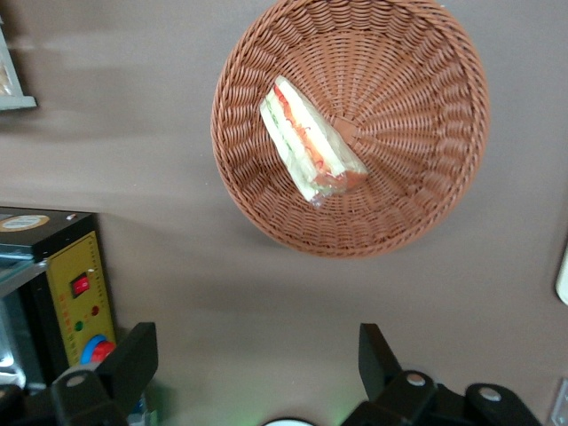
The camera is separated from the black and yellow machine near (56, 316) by 429 mm.
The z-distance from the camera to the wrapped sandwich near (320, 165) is 318 mm.
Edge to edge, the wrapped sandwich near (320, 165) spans 57 mm.
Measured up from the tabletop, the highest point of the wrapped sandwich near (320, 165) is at 129 mm.
